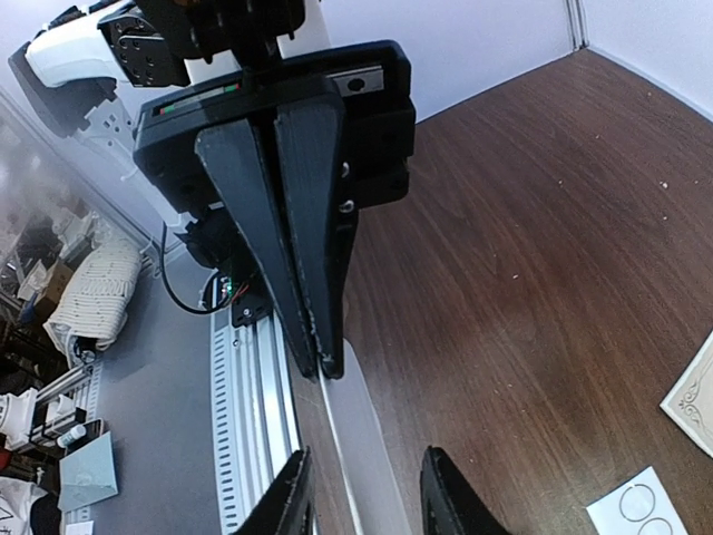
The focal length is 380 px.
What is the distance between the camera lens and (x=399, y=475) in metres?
0.320

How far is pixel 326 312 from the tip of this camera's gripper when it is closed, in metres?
0.044

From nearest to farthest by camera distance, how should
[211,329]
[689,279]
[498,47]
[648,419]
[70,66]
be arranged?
[70,66] < [648,419] < [689,279] < [211,329] < [498,47]

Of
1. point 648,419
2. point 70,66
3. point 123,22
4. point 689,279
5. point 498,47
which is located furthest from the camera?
point 498,47

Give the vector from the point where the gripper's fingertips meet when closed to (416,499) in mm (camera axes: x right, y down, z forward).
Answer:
(48, 161, 208)

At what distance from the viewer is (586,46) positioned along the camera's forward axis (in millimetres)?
592

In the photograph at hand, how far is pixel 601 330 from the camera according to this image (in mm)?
313

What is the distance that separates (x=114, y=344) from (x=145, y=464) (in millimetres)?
310

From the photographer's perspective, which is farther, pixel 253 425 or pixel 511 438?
pixel 253 425

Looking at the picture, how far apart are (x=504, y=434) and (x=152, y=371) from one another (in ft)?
1.789

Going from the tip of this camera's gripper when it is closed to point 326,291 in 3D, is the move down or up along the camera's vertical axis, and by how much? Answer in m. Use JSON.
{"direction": "up", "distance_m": 0.048}

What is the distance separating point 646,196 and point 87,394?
3.313 feet

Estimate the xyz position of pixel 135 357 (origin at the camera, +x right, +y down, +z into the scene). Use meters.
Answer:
(-0.419, 0.170, 0.601)

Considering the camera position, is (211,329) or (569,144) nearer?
(569,144)

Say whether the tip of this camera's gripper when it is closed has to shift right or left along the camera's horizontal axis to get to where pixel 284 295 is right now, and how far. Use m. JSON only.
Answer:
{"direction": "left", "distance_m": 0.022}

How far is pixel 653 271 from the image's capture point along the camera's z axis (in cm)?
31.5

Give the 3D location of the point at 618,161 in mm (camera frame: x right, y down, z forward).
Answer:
(338, -137, 406)

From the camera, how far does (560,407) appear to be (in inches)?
11.53

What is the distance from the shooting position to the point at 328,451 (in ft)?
1.195

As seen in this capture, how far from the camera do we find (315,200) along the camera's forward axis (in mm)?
100

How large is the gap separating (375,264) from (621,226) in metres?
0.306

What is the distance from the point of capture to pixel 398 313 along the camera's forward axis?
16.84 inches

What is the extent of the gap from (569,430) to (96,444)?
0.695 meters

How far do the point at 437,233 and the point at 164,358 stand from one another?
1.557 ft

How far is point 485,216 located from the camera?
0.453 metres

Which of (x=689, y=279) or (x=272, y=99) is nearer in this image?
(x=272, y=99)

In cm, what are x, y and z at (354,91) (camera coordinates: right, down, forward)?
(-0.2, -6.0, 12.2)
